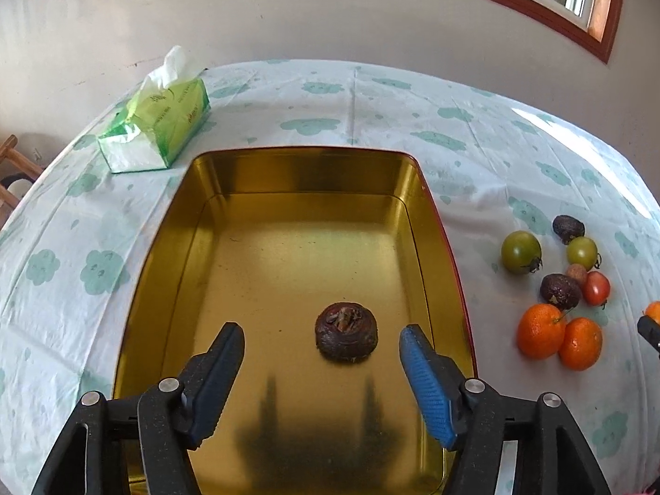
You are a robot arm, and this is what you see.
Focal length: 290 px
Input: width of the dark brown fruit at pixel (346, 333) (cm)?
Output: Just about 3.6 centimeters.
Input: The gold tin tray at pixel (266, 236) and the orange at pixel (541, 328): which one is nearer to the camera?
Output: The orange, it seems.
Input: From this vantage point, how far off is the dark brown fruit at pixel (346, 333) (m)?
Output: 0.154 meters from the camera.
